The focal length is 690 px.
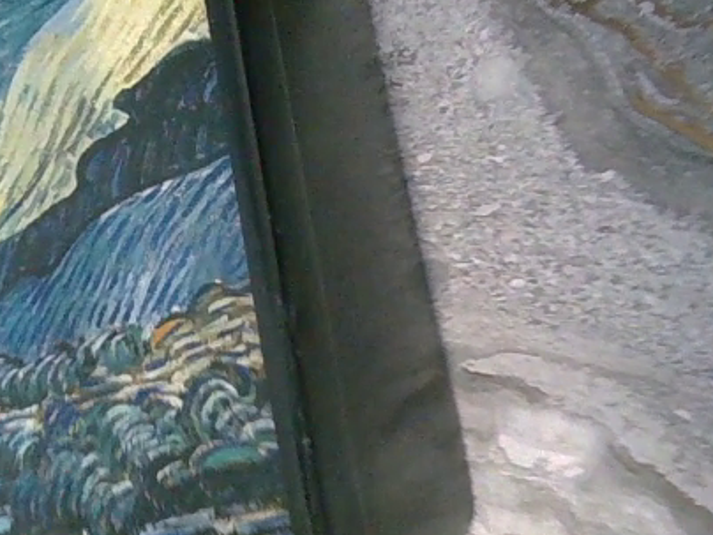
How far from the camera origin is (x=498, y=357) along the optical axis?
0.545 feet

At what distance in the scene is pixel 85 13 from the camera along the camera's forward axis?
0.388 feet

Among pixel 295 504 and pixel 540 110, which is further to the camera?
pixel 540 110

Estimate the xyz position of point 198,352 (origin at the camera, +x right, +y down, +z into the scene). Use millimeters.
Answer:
(-22, 12, 98)

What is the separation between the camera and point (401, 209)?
0.180 meters

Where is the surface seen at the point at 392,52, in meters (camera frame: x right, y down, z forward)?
(0.010, -0.058, 0.194)

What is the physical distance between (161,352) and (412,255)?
88mm

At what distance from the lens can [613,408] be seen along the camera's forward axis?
153 mm

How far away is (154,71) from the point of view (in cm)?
11.0

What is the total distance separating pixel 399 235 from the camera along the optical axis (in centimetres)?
17.6

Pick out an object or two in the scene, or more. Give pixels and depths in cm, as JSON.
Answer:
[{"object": "box", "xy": [39, 295], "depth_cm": 11.3}]

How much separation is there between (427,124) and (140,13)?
0.089 metres

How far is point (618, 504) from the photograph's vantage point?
148 mm

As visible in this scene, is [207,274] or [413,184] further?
[413,184]

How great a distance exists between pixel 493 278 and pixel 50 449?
10.6 centimetres

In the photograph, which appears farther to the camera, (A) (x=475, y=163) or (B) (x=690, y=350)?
(A) (x=475, y=163)

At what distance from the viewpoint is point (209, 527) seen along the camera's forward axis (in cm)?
9.3
